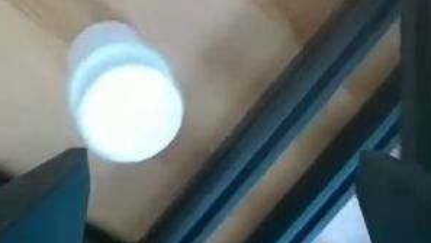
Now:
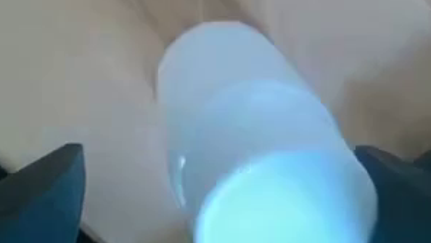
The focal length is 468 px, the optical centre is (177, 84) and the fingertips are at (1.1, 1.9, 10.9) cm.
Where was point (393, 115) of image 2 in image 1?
[239, 65]
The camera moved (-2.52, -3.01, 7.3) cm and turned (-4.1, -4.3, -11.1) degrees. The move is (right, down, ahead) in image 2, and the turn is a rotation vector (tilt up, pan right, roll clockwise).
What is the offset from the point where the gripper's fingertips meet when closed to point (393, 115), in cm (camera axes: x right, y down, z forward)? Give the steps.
In image 1: (239, 65)
Lens distortion: small
Corrected for the turn = (239, 65) rotated by (4.1, 4.3, 11.1) degrees = (281, 47)
Parallax in x = 281 − 393 = -112 px
Pixels from centre = 281 − 177 = 104 px
Depth = (focal length × move right − pixels from centre × move ahead) / parallax = (468 × (-2.52) − 104 × 7.3) / (-112) = (-1179.36 − 759.2) / (-112) = -1938.56 / (-112) = 17.3 cm
Right of the camera = (x − centre x) × depth / focal length = (393 − 177) × 17.3 / 468 = 8.0 cm
Down from the camera = (y − centre y) × depth / focal length = (115 − 84) × 17.3 / 468 = 1.1 cm
From the fingertips = (right, down, depth) − fingertips = (8.0, 1.1, 17.3) − (1.1, 1.9, 10.9) = (6.9, -0.8, 6.4) cm
Would the fingertips close on that exact spot? no
